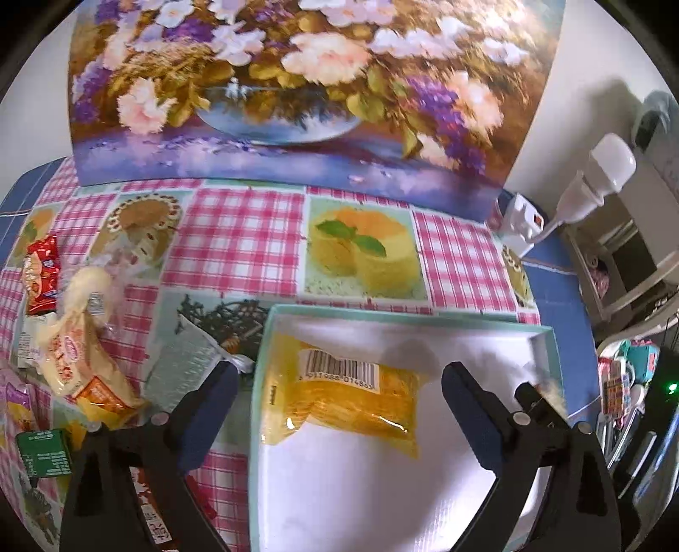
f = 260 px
[request] Which of the surface at (322,512) and the surface at (455,221) is the camera farther from? Use a full sentence.
[reply] Looking at the surface at (322,512) and the surface at (455,221), the one further back is the surface at (455,221).
[request] How far into the scene is the surface at (335,279), counting from the camera? A rough figure will do. Use a full sentence.
[reply] The camera is separated from the surface at (335,279) by 228 mm.
[request] Can you measure the surface at (335,279) to the surface at (197,319)? A rough figure will do. Use a full sentence.
[reply] distance from the surface at (335,279) to the surface at (197,319) is roughly 123 mm
[request] What's the camera depth reading for the surface at (167,195)? A rough figure will do. Use a full sentence.
[reply] The camera is separated from the surface at (167,195) by 234 mm.
